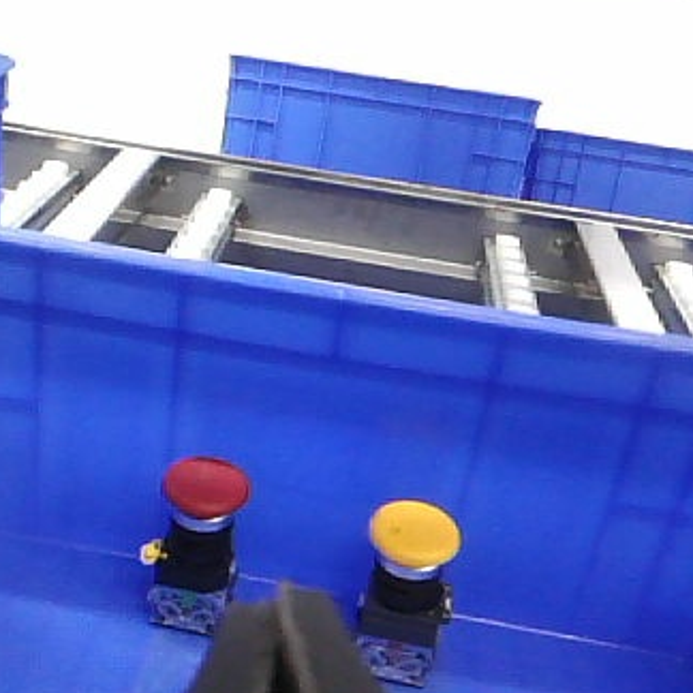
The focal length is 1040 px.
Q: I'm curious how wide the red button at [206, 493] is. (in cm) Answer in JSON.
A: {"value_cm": 3.7}
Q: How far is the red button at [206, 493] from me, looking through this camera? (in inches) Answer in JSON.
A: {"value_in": 17.1}
